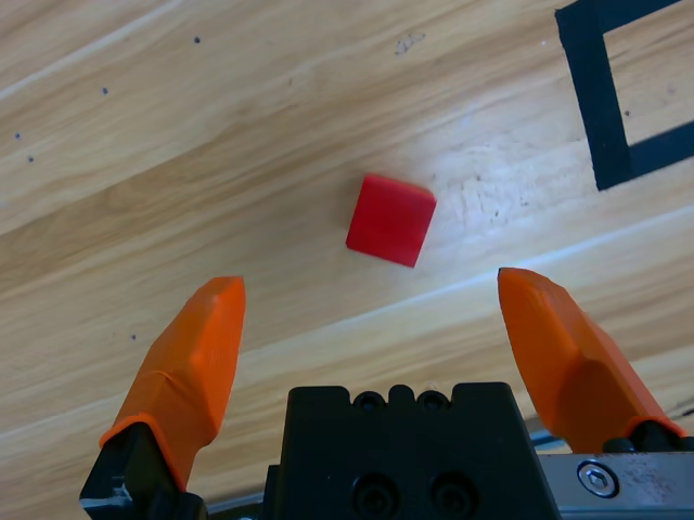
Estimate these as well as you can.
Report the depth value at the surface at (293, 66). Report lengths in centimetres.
~24.6 centimetres
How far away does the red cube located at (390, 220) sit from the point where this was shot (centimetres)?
~22.6 centimetres
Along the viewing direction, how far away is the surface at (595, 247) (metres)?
~0.260 metres
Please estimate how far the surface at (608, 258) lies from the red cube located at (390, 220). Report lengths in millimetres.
~145 millimetres
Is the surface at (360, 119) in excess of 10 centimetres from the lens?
Yes
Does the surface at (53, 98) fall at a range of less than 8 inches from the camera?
No
